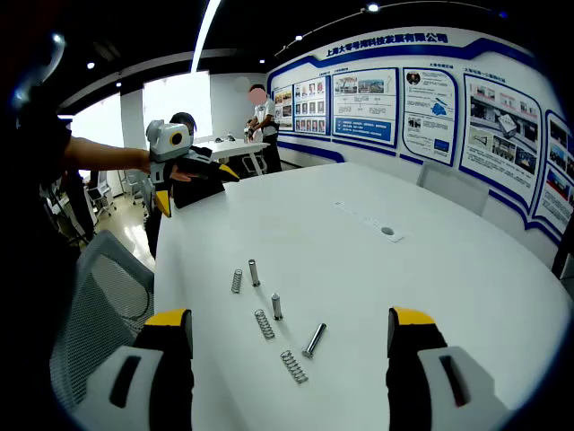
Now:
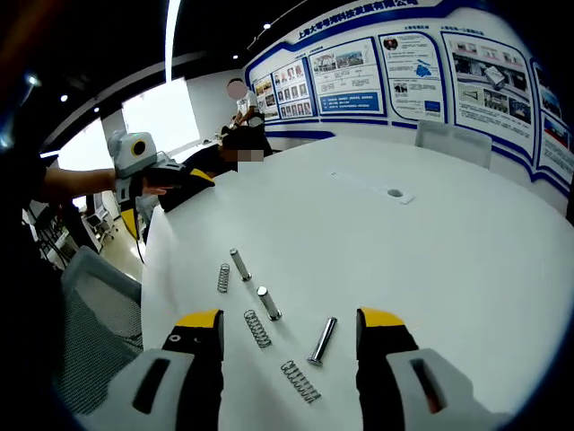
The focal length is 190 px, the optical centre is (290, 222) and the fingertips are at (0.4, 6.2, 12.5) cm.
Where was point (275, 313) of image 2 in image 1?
[279, 315]
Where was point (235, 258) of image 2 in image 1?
[251, 267]
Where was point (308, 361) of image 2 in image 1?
[302, 352]
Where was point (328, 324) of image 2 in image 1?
[319, 328]
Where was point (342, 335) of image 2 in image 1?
[328, 337]
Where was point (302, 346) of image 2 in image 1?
[298, 341]
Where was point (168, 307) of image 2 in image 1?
[180, 300]
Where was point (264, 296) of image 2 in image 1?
[275, 300]
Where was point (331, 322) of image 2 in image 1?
[321, 327]
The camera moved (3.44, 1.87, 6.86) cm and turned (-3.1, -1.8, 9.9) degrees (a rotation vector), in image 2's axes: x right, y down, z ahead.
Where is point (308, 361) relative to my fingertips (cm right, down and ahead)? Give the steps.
Same point in image 1: (302, 352)
Lens distortion: large, but it has little effect on this depth
With the camera's turn undone = (302, 352) rotated by (3.1, 1.8, -9.9) degrees = (328, 334)
Disparity in y = 334 - 361 = -27 px
Pixels from centre = 334 - 222 = 112 px
Depth = (focal length * move down - pixels from centre * move ahead) / disparity = (190 * 1.87 - 112 * 6.86) / (-27) = (355.3 - 768.32) / (-27) = -413.02 / (-27) = 15.3 cm
Right of the camera ~ 1.9 cm
Down from the camera ~ 14.0 cm
Offset = (right, down, depth) - fingertips = (1.9, 14.0, 15.3) - (0.4, 6.2, 12.5) = (1.5, 7.8, 2.8) cm
Would the fingertips close on that exact spot? no
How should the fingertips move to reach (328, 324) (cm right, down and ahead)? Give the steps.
Same point in image 1: (319, 328)
Lens distortion: too large to triangulate
Estimated depth ~ 18.9 cm
Right of the camera ~ 4.4 cm
Down from the camera ~ 11.6 cm
Offset = (right, down, depth) - fingertips = (4.4, 11.6, 18.9) - (0.4, 6.2, 12.5) = (4.0, 5.4, 6.4) cm
Would the fingertips close on that exact spot? no
